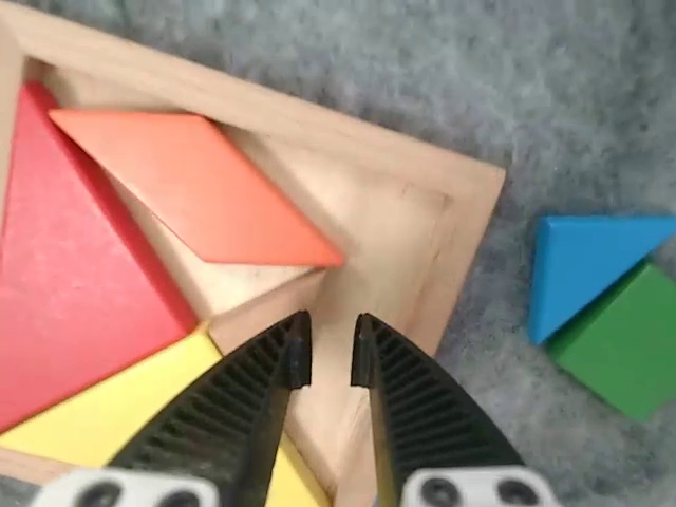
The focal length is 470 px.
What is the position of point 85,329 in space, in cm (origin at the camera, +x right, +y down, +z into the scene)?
(-6.8, 1.9, 12.3)

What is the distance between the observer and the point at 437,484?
0.074 meters

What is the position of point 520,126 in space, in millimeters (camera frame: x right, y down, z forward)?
(44, -33, 123)

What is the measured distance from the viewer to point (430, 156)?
11.5 cm

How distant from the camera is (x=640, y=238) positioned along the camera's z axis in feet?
0.405

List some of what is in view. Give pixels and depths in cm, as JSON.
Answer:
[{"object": "red triangle", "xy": [63, 275], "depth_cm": 11.9}, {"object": "tray", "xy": [465, 211], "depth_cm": 11.9}, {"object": "blue triangle", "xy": [581, 265], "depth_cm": 12.5}]

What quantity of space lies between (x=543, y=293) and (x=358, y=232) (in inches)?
2.05

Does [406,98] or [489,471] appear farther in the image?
[406,98]

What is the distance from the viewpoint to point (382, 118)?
0.121m

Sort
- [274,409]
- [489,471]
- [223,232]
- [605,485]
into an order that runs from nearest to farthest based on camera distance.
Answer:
1. [489,471]
2. [274,409]
3. [223,232]
4. [605,485]

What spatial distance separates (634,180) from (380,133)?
2.76 inches

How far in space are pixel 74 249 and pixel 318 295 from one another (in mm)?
62

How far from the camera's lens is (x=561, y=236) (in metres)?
0.123

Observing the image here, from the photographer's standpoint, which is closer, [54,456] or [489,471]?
[489,471]

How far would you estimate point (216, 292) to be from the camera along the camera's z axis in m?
0.129

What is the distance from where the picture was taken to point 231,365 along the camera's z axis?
0.333ft

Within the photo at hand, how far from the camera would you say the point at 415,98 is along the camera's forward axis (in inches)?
4.73

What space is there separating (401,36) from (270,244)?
2.37 inches
